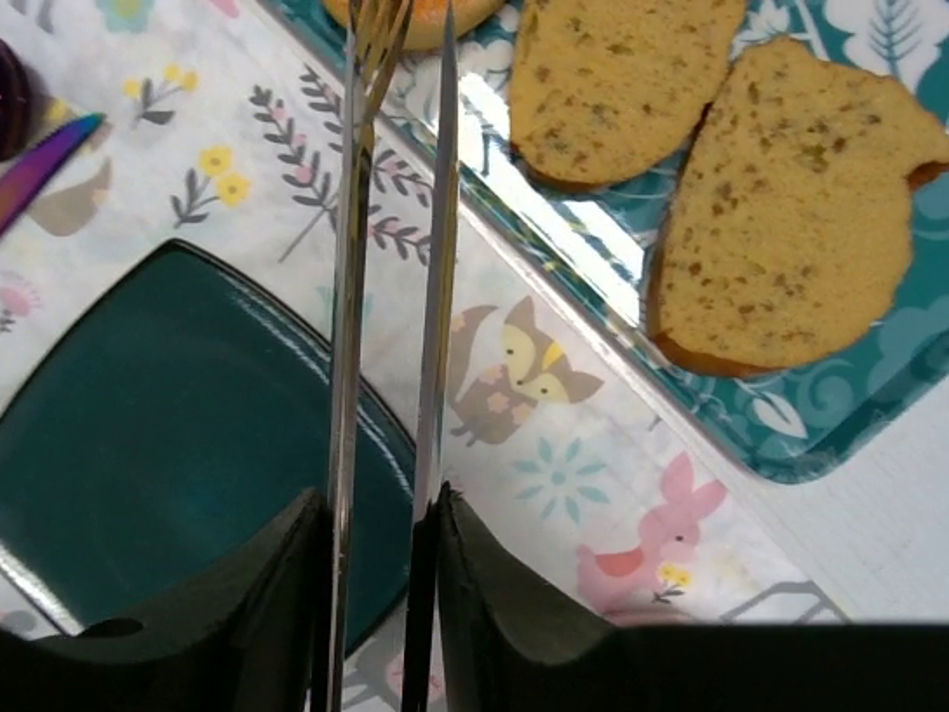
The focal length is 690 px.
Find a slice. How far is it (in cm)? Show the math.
Pixel: (786, 251)
Endpoints: (685, 172), (900, 279)
Size in pixels = sqrt((900 - 685)**2 + (279 - 172)**2) = 240 px
True size ~ 8.5 cm
Depth = focal length * true size / size in pixels = 690 * 8.5 / 240 = 24.4 cm
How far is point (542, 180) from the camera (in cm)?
27.1
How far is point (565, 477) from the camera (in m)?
0.294
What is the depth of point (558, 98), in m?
0.249
